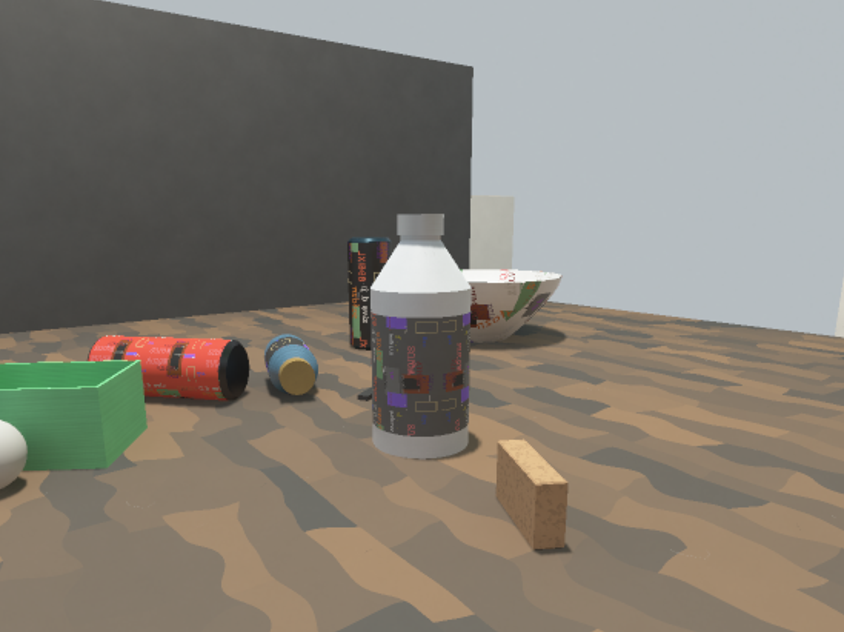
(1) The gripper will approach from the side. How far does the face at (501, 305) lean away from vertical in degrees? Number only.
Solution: 36
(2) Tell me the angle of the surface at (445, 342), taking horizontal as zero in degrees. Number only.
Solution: 90
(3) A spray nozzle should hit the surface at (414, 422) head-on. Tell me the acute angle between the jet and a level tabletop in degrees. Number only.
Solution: 0
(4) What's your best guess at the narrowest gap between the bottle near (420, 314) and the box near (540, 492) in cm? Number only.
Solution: 6.4
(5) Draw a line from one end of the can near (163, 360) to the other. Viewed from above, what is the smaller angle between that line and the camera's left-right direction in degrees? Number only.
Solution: 9
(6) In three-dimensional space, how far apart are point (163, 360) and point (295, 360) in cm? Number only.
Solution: 11.2
